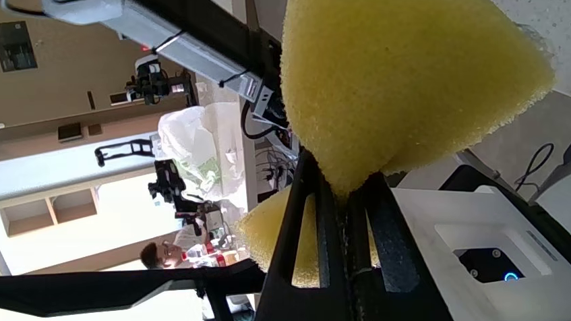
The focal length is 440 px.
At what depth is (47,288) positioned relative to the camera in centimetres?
22.9

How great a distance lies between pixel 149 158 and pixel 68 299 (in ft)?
8.702

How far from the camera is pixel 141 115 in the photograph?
3434mm

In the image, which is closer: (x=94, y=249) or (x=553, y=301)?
(x=553, y=301)

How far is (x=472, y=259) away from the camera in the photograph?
1.655ft

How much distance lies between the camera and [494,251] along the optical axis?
1.603ft

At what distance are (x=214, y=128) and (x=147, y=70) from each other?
0.906 meters

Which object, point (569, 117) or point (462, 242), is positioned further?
point (569, 117)

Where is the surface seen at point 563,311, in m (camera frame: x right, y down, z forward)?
(0.231, 0.125, 0.347)

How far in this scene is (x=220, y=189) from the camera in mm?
1844

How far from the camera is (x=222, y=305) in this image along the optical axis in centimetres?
29.0

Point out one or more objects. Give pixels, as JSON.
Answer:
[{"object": "sponge", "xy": [394, 67]}]

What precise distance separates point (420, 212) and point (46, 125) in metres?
3.499

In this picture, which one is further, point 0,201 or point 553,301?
point 0,201

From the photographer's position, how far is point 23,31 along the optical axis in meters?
2.867

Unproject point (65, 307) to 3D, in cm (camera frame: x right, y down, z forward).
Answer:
(-11.6, 7.7, 22.7)

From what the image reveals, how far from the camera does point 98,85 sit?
317.8 cm

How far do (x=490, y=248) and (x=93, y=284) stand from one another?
42.7 centimetres
